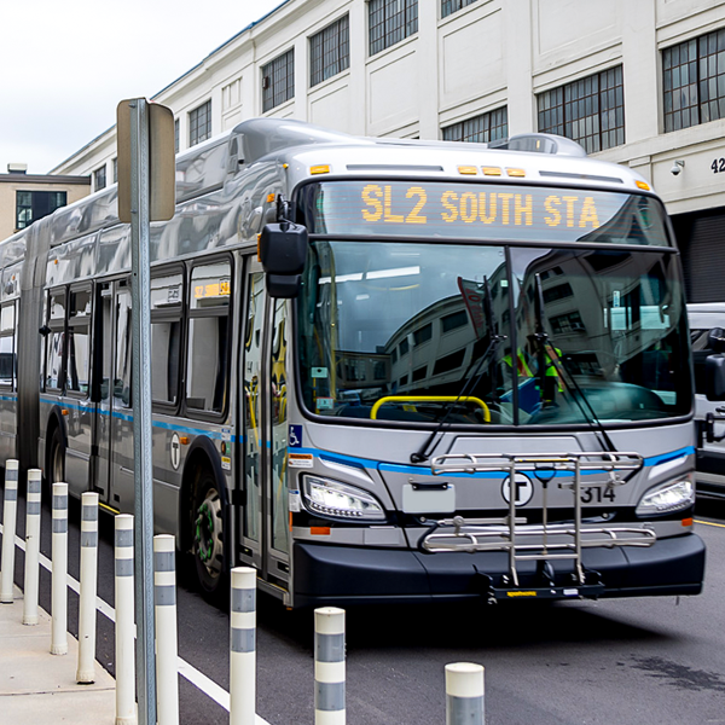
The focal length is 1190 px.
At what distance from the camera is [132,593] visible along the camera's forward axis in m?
5.62

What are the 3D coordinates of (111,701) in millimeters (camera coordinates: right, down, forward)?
(-1205, 1628, 5703)

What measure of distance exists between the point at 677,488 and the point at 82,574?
355cm

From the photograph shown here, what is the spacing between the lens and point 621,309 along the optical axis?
7.24m

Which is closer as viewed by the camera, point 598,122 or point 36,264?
point 36,264

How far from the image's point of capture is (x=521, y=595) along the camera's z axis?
6602 millimetres

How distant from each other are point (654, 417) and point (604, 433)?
15.6 inches

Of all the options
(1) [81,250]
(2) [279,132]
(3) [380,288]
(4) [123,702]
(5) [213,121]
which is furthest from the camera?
(5) [213,121]

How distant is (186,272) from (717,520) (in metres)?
6.86

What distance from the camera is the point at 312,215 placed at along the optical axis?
694cm

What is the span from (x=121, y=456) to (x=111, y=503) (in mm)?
558

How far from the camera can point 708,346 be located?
511 inches

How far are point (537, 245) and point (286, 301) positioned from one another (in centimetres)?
154

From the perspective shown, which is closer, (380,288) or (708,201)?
(380,288)

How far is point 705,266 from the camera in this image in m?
22.1

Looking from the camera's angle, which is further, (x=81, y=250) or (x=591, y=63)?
(x=591, y=63)

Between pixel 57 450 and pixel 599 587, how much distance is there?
8.18 metres

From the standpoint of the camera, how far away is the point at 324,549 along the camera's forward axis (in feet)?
21.7

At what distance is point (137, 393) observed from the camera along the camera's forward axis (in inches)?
184

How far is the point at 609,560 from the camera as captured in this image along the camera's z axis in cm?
688

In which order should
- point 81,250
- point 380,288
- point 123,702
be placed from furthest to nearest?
point 81,250
point 380,288
point 123,702

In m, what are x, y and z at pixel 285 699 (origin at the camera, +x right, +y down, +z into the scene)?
(-0.38, 1.67, 5.89)

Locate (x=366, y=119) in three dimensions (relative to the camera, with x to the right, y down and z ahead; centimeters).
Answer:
(11, -660, 3219)
